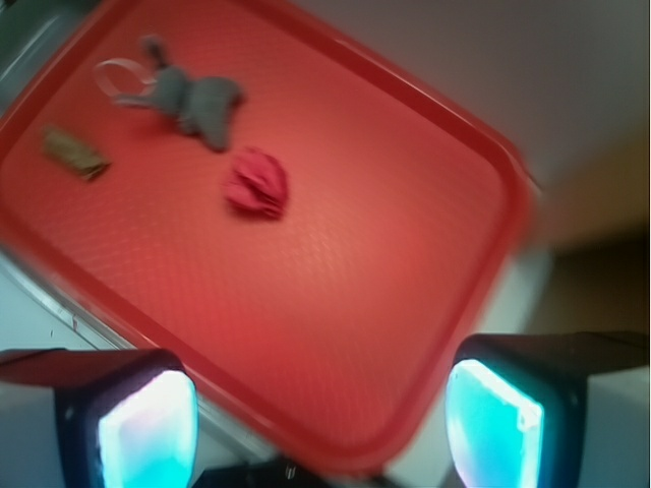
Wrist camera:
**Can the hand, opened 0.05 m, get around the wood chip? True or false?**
true

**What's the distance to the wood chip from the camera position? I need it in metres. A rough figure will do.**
0.28 m

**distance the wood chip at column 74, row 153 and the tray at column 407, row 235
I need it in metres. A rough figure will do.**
0.30 m

